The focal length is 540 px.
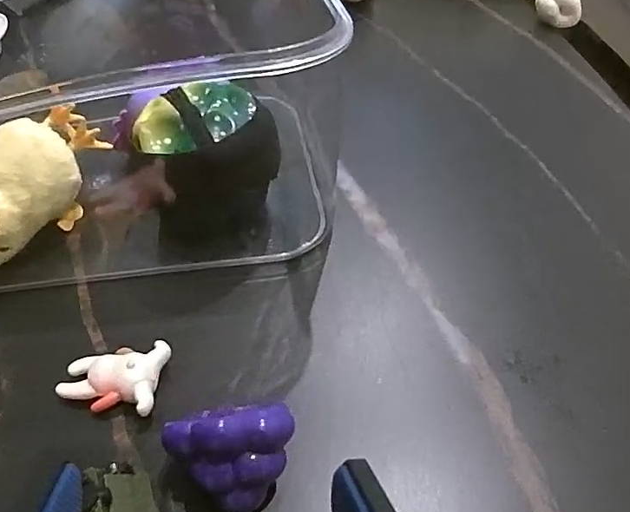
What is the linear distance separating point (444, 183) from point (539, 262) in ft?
0.205

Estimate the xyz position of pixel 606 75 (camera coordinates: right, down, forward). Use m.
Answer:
(0.729, -0.453, 1.117)

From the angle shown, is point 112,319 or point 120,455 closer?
point 120,455

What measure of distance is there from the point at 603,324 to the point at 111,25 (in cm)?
28.9

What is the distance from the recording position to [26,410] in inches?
6.86

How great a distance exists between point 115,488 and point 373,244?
147 millimetres

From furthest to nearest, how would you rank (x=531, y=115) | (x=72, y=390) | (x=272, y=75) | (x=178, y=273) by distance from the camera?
1. (x=531, y=115)
2. (x=178, y=273)
3. (x=72, y=390)
4. (x=272, y=75)

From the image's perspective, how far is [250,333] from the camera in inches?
7.92

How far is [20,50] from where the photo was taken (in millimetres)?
262

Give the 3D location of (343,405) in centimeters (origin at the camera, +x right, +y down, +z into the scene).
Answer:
(1.1, 5.2, 18.2)

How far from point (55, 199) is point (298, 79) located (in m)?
0.119

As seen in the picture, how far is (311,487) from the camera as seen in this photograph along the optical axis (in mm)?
161

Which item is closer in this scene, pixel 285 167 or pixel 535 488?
pixel 535 488

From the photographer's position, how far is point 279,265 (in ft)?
0.737

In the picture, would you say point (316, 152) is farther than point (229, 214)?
No

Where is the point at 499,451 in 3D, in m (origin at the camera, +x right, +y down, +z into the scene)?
(0.067, 0.065, 0.171)

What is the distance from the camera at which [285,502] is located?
15.7cm

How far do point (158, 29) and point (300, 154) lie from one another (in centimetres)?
14.6

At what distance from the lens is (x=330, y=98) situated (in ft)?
0.593

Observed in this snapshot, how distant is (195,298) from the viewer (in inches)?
8.34

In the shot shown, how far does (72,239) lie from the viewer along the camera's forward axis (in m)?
0.221

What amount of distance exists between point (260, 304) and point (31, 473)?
11.0 centimetres

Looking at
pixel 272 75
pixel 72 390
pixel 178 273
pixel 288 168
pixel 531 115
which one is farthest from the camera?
pixel 531 115
